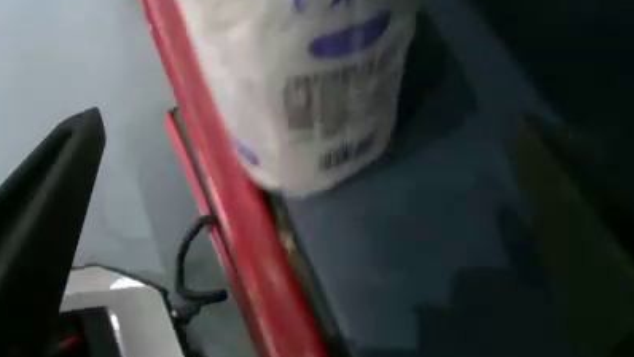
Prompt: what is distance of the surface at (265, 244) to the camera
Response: Approx. 0.233 m

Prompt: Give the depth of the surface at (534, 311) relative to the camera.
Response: Approx. 0.219 m

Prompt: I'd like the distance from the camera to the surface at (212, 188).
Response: Approx. 0.249 m

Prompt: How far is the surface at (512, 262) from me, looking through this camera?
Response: Approx. 0.226 m

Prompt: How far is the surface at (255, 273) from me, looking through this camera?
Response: Approx. 0.231 m

